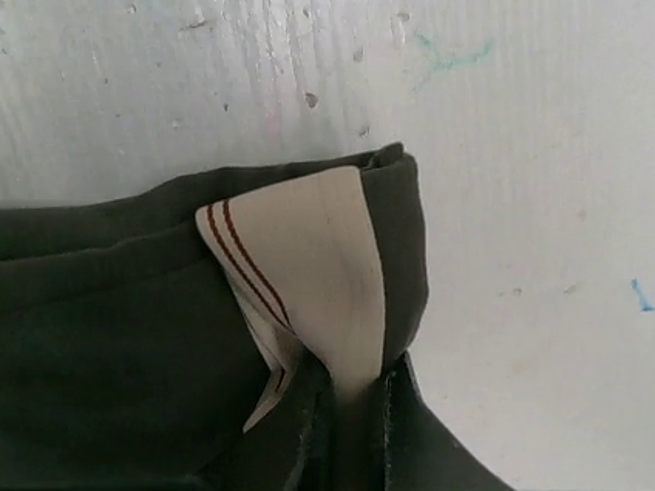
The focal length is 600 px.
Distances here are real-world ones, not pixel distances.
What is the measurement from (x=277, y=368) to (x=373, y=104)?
6.8 cm

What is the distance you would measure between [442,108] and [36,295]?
10.4cm

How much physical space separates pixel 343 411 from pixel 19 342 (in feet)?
0.221

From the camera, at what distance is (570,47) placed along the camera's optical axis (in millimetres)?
165

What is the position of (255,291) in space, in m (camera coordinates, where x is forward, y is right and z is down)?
(0.132, -0.015, 0.010)

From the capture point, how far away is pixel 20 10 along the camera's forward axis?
0.124 meters

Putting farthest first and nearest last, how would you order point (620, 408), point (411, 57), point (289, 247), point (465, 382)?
point (620, 408)
point (465, 382)
point (411, 57)
point (289, 247)

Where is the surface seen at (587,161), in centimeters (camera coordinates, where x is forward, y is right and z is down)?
(17.5, 7.9, -2.6)

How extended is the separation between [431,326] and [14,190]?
0.106 metres

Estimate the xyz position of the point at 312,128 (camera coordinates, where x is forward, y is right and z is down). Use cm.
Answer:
(14.7, -0.3, -2.8)

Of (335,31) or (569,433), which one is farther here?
(569,433)

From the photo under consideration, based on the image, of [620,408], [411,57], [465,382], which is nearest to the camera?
[411,57]

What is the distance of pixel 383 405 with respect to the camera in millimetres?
108

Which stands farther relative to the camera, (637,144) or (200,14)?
(637,144)

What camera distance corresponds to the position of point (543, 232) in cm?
17.5

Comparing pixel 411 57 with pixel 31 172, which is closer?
pixel 31 172

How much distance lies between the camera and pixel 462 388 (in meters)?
0.178

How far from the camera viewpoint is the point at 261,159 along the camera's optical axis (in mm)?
144

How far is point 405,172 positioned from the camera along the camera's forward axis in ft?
0.416

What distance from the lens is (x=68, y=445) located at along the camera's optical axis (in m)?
0.136

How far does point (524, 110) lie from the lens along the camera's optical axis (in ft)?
0.540

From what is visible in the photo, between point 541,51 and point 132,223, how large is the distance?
4.56 inches
